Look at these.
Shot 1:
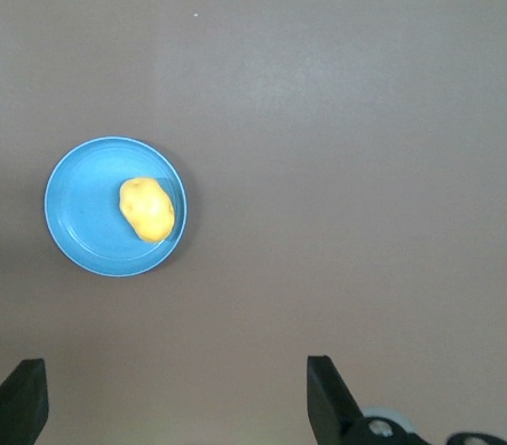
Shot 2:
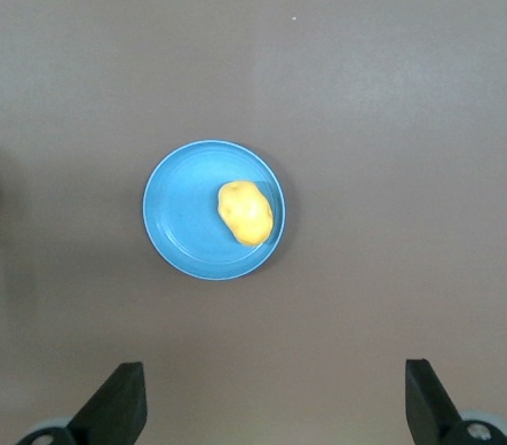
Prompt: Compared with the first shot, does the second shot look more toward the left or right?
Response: left

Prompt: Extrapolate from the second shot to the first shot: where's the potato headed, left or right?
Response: left

